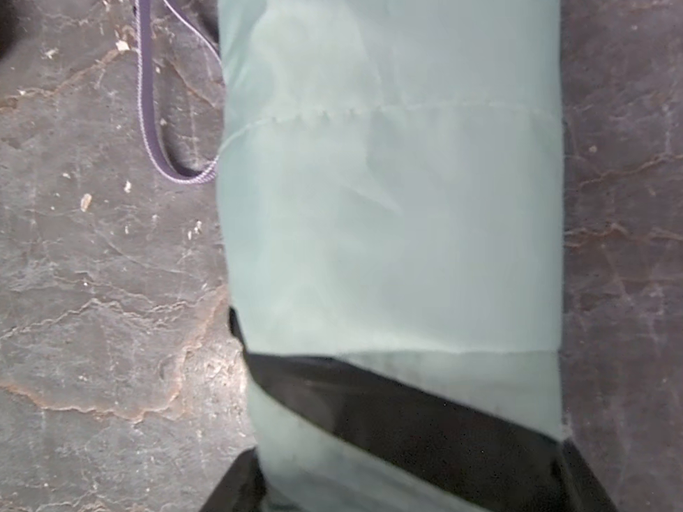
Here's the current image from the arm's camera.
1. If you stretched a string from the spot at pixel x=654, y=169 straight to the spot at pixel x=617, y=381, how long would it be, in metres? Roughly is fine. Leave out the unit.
0.06
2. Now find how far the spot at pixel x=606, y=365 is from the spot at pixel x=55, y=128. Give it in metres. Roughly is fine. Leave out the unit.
0.21
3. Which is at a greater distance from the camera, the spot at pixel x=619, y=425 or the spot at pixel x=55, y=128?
spot at pixel x=55, y=128
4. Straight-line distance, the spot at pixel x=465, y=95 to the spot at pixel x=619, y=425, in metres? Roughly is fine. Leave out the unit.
0.10
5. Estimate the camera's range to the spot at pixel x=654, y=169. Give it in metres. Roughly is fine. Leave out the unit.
0.12
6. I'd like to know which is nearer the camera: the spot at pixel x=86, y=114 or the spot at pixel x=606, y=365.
spot at pixel x=606, y=365
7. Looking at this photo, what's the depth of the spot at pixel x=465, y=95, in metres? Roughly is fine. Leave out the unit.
0.08
